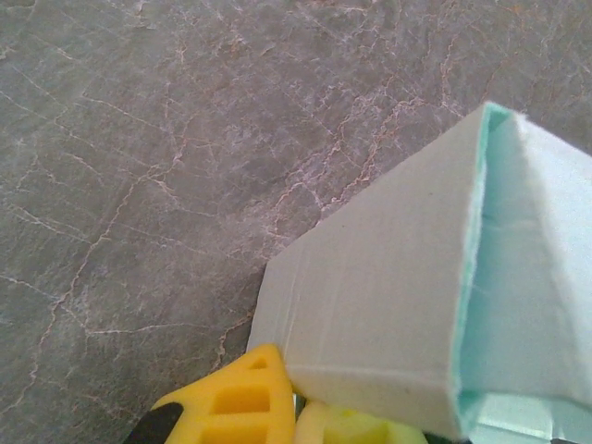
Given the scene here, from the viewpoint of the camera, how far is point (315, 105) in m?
0.174

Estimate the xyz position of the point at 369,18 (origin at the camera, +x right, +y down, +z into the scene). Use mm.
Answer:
(46, -120, 212)

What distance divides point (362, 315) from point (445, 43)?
0.766ft

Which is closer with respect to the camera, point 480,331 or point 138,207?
point 480,331

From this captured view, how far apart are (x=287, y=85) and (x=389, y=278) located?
13.5 cm

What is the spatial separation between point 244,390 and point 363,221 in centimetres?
4.1

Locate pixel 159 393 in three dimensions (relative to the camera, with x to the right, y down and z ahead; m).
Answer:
(-0.041, 0.053, 0.112)

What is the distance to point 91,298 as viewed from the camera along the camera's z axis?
0.371ft

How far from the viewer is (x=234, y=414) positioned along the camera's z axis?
60 mm

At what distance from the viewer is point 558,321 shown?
42 mm

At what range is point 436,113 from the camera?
0.683 ft

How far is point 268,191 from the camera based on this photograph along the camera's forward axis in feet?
0.490

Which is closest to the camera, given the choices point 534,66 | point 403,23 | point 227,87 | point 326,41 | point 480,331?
point 480,331

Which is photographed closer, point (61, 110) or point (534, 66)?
point (61, 110)

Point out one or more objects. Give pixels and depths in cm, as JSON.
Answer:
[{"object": "paper box", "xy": [388, 305], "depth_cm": 5.8}]

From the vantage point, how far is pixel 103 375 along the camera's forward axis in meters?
0.108

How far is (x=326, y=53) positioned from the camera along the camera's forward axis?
7.43 inches

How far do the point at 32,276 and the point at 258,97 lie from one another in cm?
11.0
